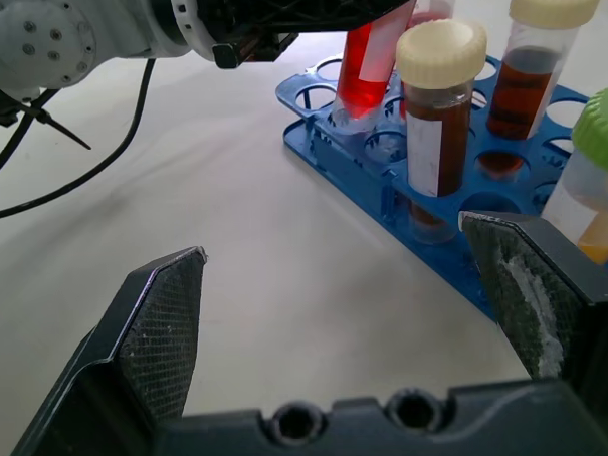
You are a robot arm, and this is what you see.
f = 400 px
Prompt: I need the actual distance from the surface at (452, 203) to the surface at (535, 177), not the on-screen one. No need to be exact.
Response: 5 cm

Prompt: So is the surface at (141, 171) further from the camera than 70 cm, would you say?
Response: No

Prompt: Next: the surface at (535, 177) or the surface at (442, 111), which is closer to the camera?
Response: The surface at (442, 111)

Prompt: The surface at (452, 203) or the surface at (579, 290): which one is farther away from the camera?
Response: The surface at (452, 203)

Prompt: Compute the depth of the surface at (158, 192) in camera coordinates. No need to be exact.
Response: 28 cm

Prompt: How much distance separates the camera from the surface at (224, 326)? No need to be exact.
Response: 21 cm

